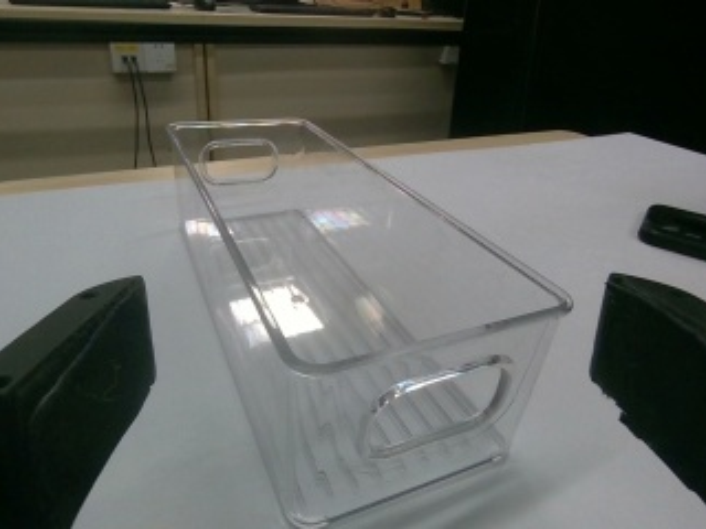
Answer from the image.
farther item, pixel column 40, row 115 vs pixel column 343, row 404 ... pixel column 40, row 115
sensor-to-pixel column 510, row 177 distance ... 50.2 cm
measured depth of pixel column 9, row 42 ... 112.3 cm
